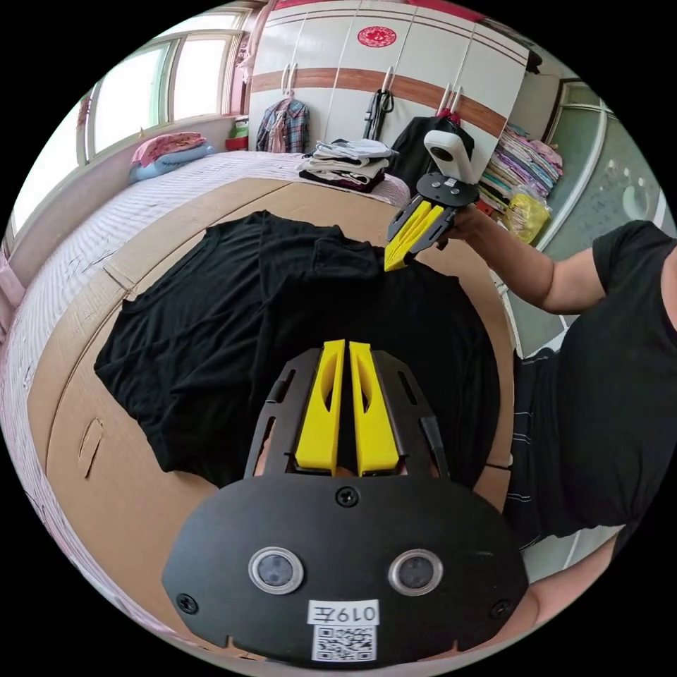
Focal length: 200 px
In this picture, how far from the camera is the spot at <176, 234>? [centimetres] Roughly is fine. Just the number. 37
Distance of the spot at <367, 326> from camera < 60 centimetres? yes
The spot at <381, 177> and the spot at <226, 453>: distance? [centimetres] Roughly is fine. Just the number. 123
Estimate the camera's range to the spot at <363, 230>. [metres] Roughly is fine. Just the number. 0.46
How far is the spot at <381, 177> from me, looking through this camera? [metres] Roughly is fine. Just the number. 0.82
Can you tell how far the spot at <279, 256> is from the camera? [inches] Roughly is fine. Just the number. 13
